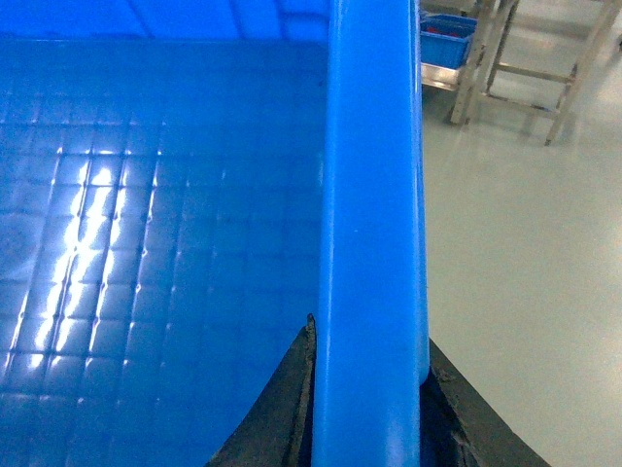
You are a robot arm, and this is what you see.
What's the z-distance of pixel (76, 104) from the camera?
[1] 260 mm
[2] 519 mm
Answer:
1
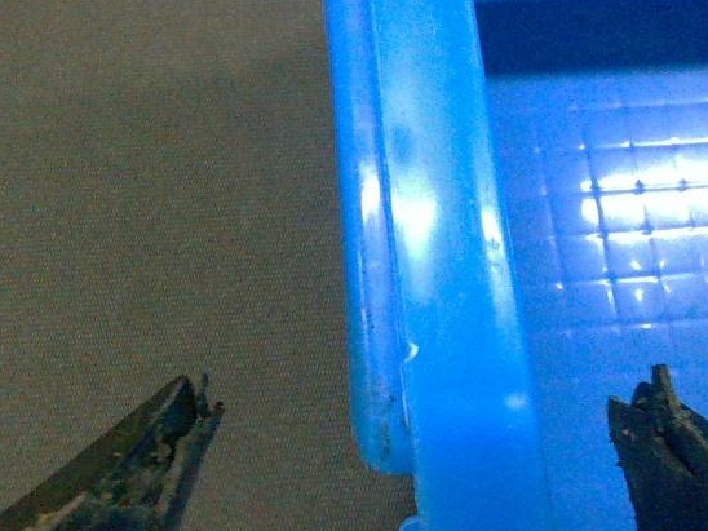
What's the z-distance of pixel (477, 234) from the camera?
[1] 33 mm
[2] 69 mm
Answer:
2
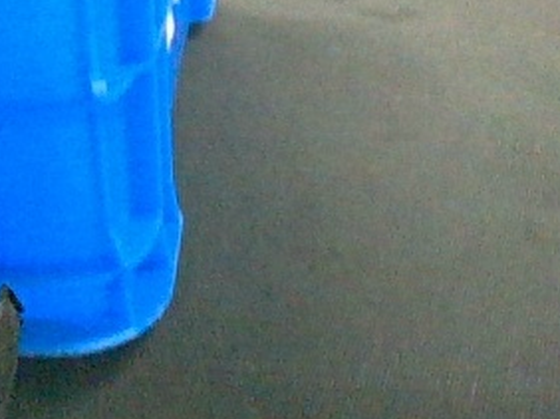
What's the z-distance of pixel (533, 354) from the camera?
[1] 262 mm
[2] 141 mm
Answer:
1
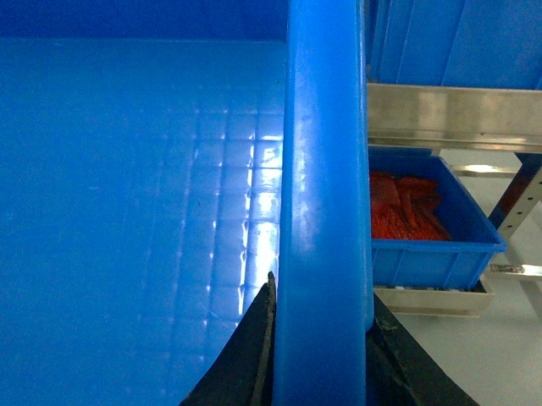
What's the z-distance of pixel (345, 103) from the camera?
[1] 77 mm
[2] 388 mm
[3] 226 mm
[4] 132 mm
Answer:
1
